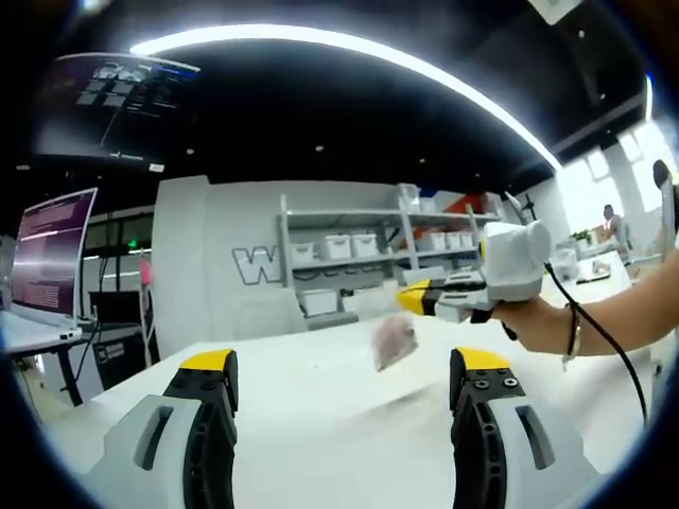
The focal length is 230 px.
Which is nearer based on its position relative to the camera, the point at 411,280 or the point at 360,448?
the point at 360,448

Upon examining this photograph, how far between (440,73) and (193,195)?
3102mm

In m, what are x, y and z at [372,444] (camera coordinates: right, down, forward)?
(0.030, 0.196, 0.169)

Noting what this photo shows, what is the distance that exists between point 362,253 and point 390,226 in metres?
1.238

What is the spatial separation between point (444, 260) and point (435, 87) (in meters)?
2.804

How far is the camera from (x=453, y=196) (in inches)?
176.92

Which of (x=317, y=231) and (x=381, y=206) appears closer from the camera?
(x=317, y=231)

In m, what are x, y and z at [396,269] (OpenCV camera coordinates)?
(0.803, 0.236, 3.407)

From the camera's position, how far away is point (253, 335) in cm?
117.4

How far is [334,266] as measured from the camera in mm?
3068

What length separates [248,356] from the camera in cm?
61.7

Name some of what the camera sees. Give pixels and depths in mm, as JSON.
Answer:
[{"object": "broad white bench", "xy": [319, 423], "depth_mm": 227}, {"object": "bag", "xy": [393, 341], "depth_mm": 253}]

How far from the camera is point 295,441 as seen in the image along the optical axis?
18.4 cm

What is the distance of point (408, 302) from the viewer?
263mm

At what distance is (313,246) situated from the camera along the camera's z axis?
2.541m

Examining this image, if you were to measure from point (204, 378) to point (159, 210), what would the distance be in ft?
10.351

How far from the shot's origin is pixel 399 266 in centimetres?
344.0

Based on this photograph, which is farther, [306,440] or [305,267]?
[305,267]
